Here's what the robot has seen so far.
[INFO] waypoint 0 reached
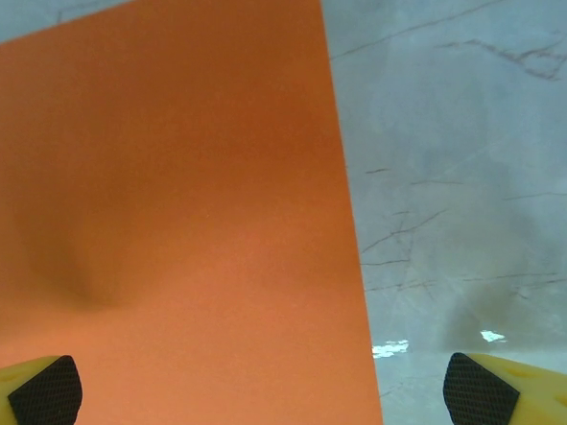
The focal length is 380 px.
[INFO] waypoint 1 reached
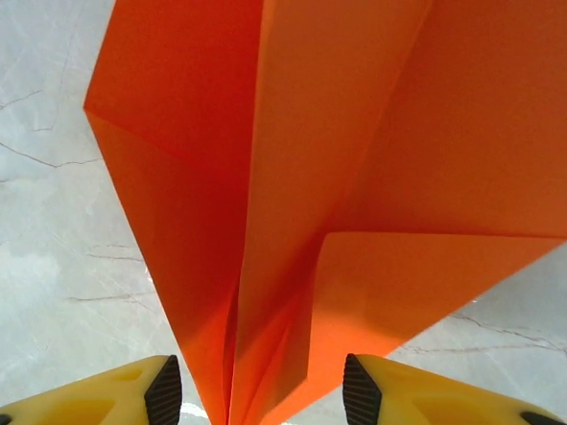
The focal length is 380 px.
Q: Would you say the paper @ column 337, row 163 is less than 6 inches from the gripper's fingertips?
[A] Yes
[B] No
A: A
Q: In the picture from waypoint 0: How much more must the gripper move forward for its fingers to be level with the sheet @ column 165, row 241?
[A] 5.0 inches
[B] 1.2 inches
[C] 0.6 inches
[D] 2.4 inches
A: C
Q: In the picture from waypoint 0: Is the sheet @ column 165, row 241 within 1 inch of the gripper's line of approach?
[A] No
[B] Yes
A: A
